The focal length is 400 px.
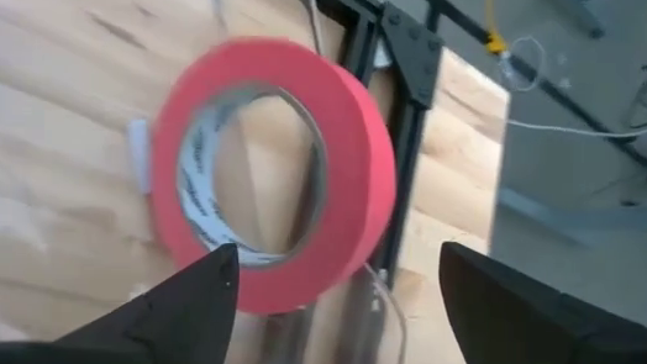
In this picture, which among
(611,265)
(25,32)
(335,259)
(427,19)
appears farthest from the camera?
(611,265)

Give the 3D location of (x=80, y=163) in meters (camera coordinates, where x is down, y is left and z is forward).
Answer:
(-0.009, 0.123, 0.197)

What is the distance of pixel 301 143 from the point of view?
268 millimetres

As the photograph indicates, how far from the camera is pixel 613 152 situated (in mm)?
2335

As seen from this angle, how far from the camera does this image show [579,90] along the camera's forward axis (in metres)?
2.219

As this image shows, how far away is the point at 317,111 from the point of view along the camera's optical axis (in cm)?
15.3

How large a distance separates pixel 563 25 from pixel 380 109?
7.872 ft

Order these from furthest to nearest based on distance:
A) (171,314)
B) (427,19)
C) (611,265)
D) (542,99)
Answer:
(611,265), (542,99), (427,19), (171,314)

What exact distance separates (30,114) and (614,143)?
282.4 centimetres

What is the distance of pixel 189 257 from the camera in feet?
0.636

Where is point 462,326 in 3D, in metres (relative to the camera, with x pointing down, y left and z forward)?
(0.034, -0.032, 0.094)

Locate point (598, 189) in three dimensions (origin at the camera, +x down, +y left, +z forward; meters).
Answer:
(0.041, -1.472, 2.204)

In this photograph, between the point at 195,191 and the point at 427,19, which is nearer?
the point at 195,191

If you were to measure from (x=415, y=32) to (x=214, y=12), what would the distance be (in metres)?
0.148

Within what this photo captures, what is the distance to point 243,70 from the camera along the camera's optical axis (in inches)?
6.62

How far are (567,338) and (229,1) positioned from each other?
0.253 metres

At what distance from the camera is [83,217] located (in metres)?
0.194

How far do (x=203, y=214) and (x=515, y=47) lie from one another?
2.102 metres

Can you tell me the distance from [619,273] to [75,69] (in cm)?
274.0

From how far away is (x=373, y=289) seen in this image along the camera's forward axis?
10.42 inches

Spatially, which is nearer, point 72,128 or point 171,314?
point 171,314

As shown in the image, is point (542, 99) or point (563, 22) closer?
point (542, 99)

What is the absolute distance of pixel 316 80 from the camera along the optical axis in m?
0.153
